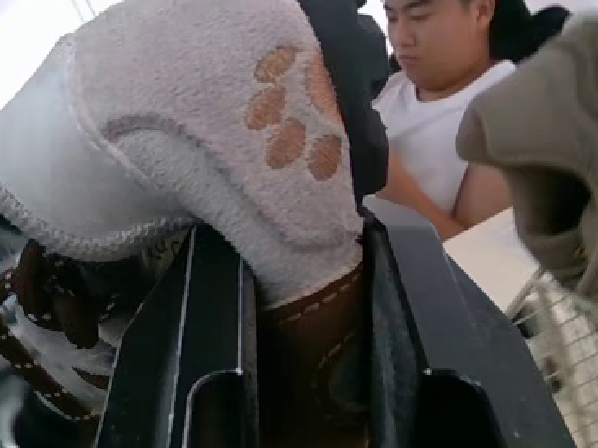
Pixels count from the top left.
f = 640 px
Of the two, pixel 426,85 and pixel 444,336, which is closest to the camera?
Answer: Pixel 444,336
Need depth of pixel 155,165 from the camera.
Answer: 7.7 cm
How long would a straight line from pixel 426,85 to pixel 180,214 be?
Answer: 100.8 cm
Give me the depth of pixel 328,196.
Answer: 7.8 cm
